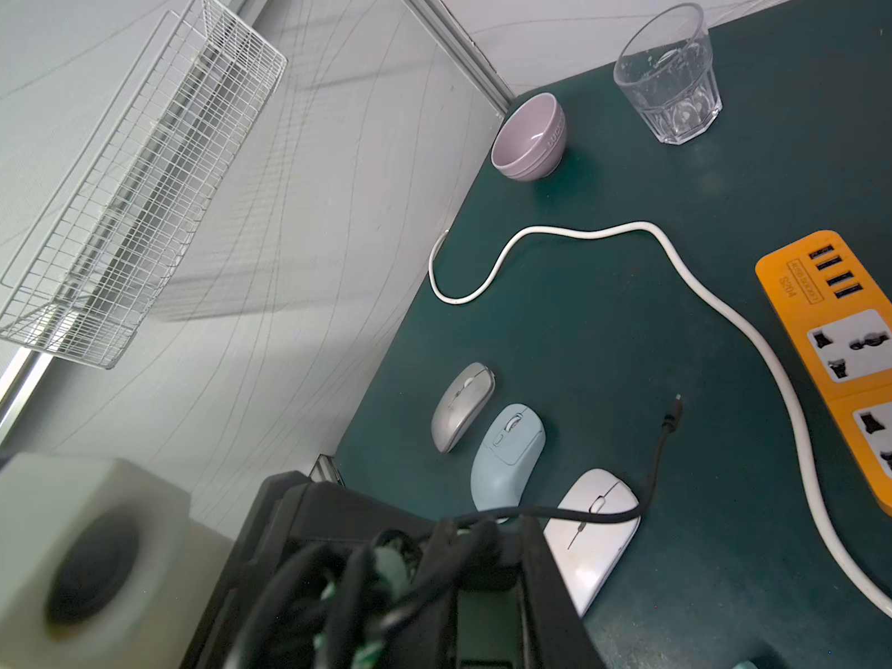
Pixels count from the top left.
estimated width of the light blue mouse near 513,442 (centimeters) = 5
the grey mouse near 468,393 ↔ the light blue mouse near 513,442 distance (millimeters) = 100
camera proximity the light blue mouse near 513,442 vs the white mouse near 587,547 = white mouse
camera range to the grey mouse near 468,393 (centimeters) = 45
